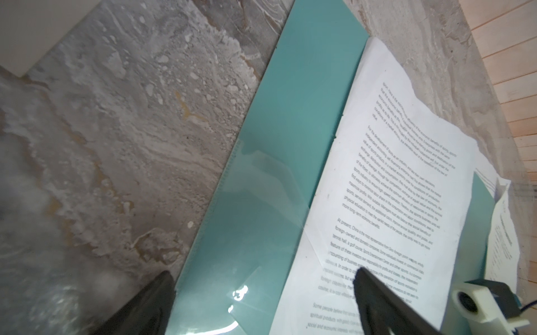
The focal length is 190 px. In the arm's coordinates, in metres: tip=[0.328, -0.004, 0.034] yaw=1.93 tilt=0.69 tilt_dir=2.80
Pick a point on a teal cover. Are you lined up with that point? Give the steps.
Teal cover: pixel (239, 261)
Spot straight below the gripper: (242, 261)
Error right in the picture: about -0.002 m
Error up in the picture: about 0.000 m
Picture right, in the arm's axes = (cos(yaw), sin(yaw)) = (cos(1.93), sin(1.93)) = (-0.352, 0.936)
Picture up, in the arm's axes = (-sin(yaw), cos(yaw)) = (-0.936, -0.352)
Move = error right * picture right + error up * picture up = -0.002 * (-0.352, 0.936) + 0.000 * (-0.936, -0.352) = (0.001, -0.002) m
Goal = tip + move = (0.328, -0.004) + (0.001, -0.002) = (0.329, -0.006) m
Length of the move = sqrt(0.001^2 + (-0.002)^2) = 0.002 m
Lined up (within 0.02 m)? 0.002 < 0.02, so yes
